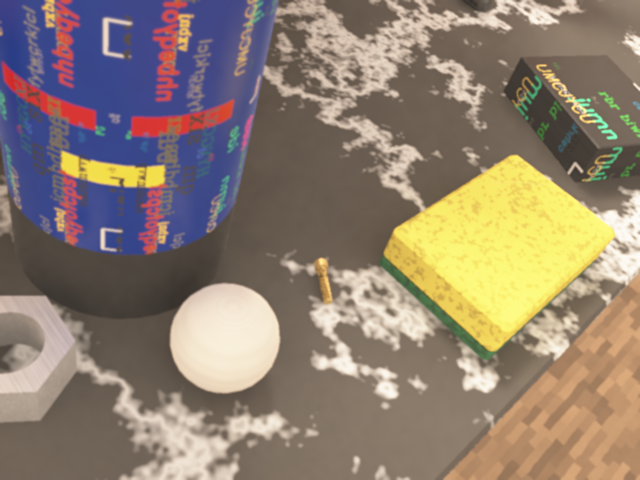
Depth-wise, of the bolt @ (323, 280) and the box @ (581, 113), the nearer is the bolt.
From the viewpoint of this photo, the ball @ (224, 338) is 23.9 centimeters away.
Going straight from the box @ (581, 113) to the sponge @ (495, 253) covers 14.1 centimeters.
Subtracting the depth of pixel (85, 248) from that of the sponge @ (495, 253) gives 7.0 centimeters.
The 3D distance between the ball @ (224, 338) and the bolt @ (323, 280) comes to 7.9 centimeters.
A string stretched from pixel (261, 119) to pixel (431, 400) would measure 17.7 centimeters.
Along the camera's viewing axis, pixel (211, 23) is 18.9 centimeters out.
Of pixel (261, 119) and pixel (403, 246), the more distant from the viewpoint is pixel (261, 119).
